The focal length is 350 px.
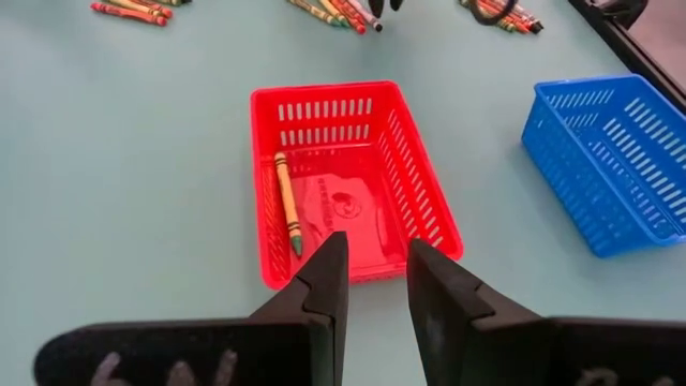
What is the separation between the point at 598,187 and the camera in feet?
0.83

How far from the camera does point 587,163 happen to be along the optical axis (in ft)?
0.85

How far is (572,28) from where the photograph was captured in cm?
46.3

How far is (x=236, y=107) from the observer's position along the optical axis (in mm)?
326

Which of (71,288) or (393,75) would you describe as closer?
(71,288)

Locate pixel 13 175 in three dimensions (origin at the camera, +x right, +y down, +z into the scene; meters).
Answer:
(-0.255, -0.015, 0.264)

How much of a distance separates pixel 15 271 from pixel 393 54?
0.38 metres

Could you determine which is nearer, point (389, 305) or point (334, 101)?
point (389, 305)

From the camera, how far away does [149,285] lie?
0.23 metres

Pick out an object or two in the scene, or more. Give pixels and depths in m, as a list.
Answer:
- red basket [422,204]: 0.235 m

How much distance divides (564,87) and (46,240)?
41.8 cm

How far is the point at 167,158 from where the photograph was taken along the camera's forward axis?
287 millimetres

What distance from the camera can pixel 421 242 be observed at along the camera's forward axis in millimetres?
101

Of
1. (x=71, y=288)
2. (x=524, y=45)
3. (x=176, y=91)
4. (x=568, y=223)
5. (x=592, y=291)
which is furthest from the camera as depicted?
(x=524, y=45)

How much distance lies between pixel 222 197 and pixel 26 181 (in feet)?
0.48

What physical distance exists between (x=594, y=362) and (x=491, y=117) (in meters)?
0.35

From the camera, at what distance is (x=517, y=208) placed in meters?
0.29

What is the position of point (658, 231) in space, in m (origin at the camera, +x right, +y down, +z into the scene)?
(0.258, 0.030, 0.287)
